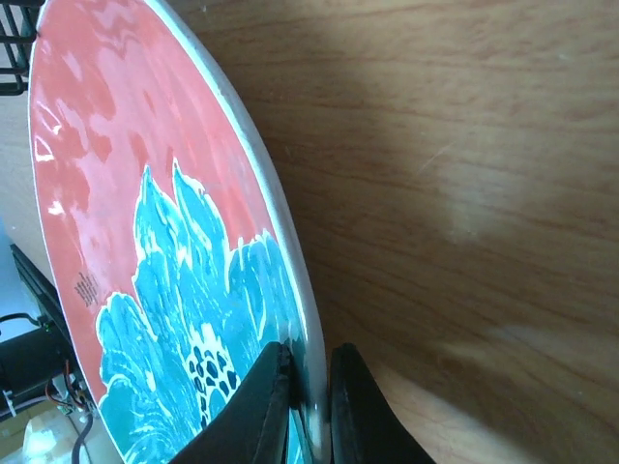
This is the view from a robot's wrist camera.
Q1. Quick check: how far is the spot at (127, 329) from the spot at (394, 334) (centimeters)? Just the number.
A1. 15.4

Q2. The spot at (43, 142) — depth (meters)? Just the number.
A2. 0.188

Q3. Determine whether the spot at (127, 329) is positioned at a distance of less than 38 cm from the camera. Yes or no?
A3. Yes.

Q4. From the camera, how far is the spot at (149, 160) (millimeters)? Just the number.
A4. 134

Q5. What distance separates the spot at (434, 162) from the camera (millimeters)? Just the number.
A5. 73

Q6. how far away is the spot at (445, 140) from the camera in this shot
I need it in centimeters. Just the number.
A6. 7.1

